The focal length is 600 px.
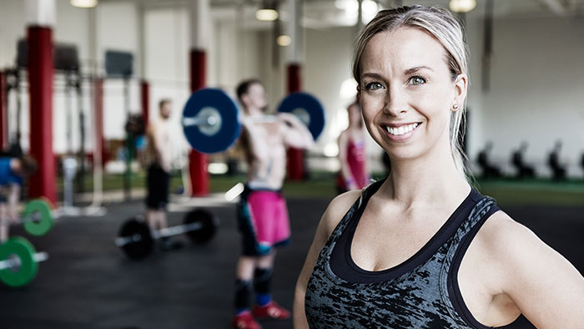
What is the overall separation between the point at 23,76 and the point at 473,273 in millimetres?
8890

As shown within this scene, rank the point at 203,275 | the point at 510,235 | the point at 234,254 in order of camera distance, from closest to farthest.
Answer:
the point at 510,235 < the point at 203,275 < the point at 234,254

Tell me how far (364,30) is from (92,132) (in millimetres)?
11413

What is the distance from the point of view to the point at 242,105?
309cm

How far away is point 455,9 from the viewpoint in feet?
21.3

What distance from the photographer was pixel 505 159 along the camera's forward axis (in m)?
12.7

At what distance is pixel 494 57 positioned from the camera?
1241 cm

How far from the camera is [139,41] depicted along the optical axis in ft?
41.5

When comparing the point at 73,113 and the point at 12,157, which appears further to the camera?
the point at 73,113

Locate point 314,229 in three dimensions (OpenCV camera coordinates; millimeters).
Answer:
(218, 638, 5871)

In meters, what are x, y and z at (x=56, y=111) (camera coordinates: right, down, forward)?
(-4.37, -0.98, 11.03)

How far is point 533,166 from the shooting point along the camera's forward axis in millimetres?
12039

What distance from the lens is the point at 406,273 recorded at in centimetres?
65

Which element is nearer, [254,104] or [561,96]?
[254,104]

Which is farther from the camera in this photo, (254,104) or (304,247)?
(304,247)

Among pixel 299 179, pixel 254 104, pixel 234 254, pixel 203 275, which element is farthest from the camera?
pixel 299 179

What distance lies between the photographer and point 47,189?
6.45m

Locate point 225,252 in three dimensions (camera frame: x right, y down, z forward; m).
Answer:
(-0.53, 0.71, 4.78)

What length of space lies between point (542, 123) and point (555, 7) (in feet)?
7.90

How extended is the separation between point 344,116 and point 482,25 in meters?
3.58

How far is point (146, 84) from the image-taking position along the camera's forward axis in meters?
11.9

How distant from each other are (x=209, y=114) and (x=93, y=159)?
992cm

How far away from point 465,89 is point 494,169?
440 inches
